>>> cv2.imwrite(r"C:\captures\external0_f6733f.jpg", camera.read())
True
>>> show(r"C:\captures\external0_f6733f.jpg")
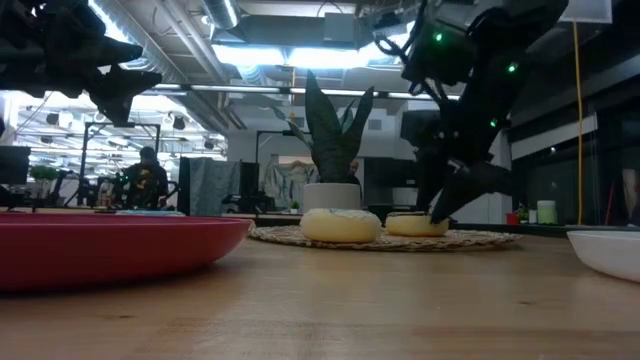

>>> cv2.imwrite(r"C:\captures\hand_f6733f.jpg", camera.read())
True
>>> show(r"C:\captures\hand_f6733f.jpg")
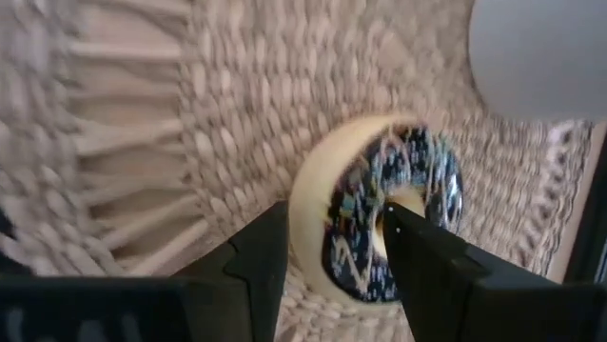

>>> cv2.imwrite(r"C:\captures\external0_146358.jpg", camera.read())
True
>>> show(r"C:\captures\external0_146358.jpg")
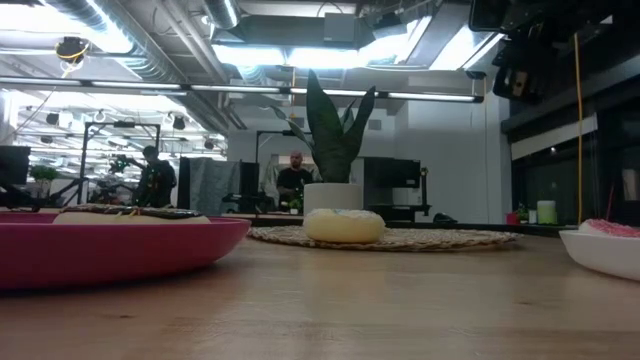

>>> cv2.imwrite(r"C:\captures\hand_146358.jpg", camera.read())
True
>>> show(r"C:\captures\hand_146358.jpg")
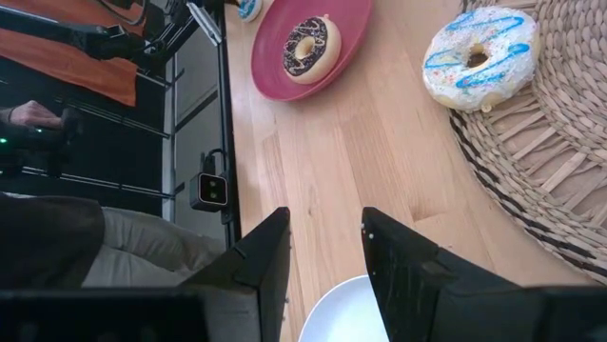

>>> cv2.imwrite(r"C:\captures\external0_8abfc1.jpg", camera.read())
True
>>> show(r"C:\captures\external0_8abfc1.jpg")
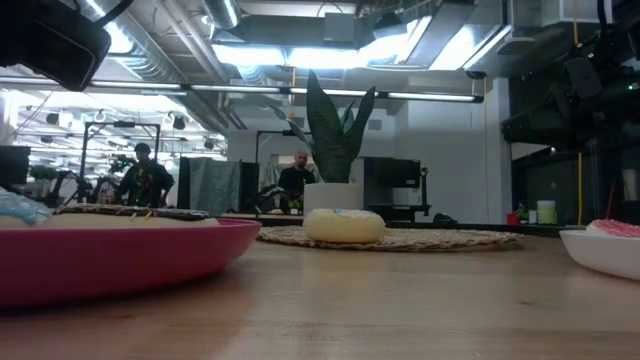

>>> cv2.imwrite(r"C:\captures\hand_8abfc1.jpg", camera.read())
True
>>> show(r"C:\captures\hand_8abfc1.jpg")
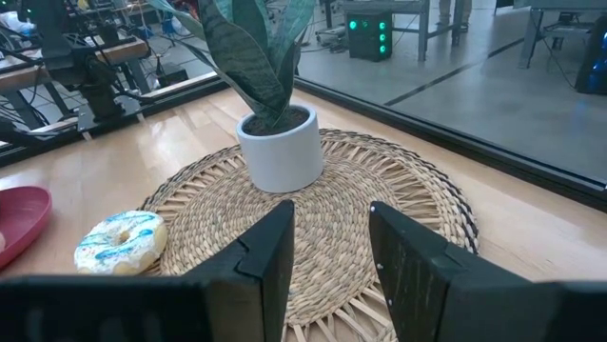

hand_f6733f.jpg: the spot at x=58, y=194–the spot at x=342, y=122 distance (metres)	0.107
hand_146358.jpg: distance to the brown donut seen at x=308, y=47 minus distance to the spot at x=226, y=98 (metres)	-0.152
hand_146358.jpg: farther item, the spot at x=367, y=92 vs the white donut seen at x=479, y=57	spot at x=367, y=92
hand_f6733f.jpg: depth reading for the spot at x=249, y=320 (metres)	0.070
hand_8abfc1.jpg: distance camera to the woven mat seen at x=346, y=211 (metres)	0.324
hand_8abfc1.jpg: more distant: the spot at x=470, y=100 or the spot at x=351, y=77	spot at x=351, y=77
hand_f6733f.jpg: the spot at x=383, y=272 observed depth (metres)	0.118
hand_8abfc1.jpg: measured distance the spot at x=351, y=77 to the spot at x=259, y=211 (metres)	2.639
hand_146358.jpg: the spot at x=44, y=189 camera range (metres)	1.535
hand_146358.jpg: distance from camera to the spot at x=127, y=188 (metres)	1.884
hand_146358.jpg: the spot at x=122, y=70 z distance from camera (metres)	1.950
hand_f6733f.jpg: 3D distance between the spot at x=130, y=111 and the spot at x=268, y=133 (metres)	0.049
